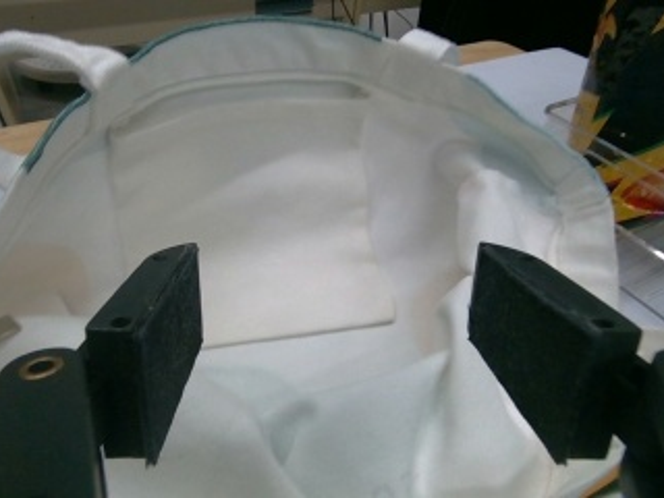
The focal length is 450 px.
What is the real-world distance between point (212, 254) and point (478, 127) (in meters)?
0.163

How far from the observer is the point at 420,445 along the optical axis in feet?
0.512

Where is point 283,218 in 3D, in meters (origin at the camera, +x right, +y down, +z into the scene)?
(-0.030, -0.018, 0.274)

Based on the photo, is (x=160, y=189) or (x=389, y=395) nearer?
(x=389, y=395)

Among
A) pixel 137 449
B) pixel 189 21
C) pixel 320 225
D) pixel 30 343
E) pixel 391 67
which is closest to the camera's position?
pixel 137 449

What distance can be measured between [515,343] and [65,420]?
77mm

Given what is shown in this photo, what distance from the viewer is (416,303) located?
25.6cm

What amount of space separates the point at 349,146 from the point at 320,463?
0.189 metres

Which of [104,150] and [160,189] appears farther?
[160,189]

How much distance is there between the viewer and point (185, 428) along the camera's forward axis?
138 millimetres

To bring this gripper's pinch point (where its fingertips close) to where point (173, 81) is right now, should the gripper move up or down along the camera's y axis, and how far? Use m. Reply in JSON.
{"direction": "up", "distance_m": 0.088}

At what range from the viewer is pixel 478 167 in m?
0.244

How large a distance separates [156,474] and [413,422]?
0.286 ft

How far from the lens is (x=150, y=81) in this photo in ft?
0.653

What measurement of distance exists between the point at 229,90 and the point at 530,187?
0.165 meters

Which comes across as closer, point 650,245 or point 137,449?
point 137,449

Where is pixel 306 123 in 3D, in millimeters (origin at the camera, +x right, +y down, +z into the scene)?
(-16, -74, 263)

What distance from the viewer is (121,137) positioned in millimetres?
215

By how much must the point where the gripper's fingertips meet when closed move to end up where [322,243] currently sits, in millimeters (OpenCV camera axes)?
(-6, -10, 168)

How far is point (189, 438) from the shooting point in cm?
13.7

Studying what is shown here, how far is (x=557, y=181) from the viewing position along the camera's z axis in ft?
0.796

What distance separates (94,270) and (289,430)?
0.509 feet

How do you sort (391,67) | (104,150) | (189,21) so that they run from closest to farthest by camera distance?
1. (104,150)
2. (391,67)
3. (189,21)

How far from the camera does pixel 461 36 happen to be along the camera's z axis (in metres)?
1.456

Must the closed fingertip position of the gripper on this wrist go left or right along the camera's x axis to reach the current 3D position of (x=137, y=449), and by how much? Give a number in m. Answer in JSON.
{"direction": "left", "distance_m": 0.030}

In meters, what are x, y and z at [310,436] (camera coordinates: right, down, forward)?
(-0.008, 0.063, 0.150)

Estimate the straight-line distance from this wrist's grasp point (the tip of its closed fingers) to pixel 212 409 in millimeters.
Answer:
66
